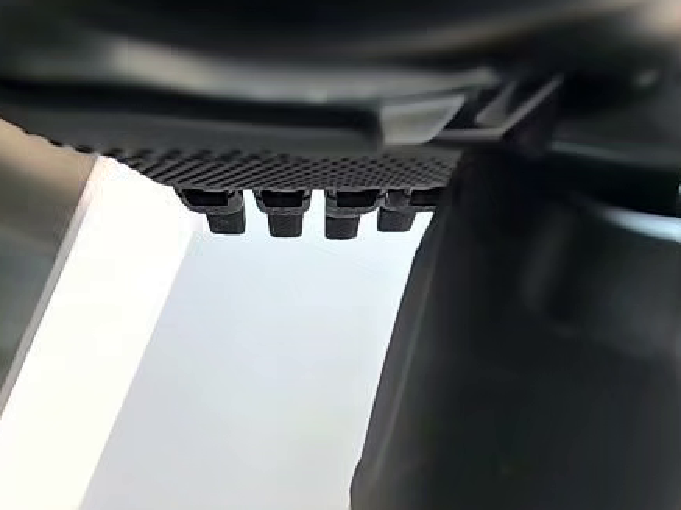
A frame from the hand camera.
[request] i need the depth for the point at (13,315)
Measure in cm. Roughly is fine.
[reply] ~34 centimeters
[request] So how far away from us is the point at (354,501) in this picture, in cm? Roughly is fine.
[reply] ~7 centimeters
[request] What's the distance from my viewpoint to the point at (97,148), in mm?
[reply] ~62 millimeters
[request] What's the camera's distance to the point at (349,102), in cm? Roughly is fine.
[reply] ~5 centimeters
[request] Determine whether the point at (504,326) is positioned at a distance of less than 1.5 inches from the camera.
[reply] no
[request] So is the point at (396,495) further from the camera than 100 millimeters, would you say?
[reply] no
